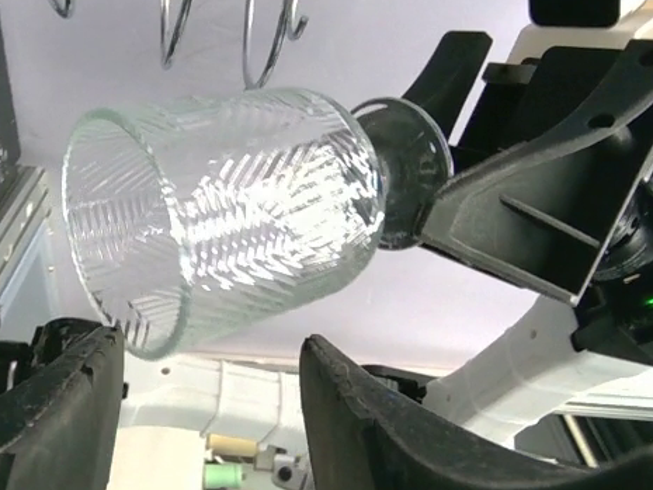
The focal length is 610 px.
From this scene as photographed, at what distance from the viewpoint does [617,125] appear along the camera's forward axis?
0.753 feet

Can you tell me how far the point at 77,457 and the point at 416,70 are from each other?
612 mm

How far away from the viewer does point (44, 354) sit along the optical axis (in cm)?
44.4

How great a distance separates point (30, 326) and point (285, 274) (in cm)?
61.6

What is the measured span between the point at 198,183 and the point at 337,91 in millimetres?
535

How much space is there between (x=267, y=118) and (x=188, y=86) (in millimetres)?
493

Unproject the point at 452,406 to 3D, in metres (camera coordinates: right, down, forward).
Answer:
(0.098, 0.129, 0.504)

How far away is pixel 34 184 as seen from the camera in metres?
0.660

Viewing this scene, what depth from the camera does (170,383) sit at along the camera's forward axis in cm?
46.3

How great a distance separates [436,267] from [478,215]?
0.570m

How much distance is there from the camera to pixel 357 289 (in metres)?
0.791

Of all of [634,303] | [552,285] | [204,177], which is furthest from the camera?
[634,303]

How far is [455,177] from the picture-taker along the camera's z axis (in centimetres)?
21.1

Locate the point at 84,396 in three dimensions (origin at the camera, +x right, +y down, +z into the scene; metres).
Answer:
(-0.041, 0.026, 0.097)

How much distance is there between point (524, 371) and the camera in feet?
1.466

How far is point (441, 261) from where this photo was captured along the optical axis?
0.773 meters

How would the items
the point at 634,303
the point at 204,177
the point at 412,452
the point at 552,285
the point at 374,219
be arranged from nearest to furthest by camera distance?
the point at 412,452
the point at 204,177
the point at 374,219
the point at 552,285
the point at 634,303

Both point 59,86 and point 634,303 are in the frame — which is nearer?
point 634,303

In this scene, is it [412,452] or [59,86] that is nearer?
[412,452]

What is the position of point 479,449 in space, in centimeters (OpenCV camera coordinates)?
(1.9, 2.6, 7.9)

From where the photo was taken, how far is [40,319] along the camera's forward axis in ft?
2.307

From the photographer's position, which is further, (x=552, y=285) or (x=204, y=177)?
(x=552, y=285)

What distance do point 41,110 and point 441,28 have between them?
420mm
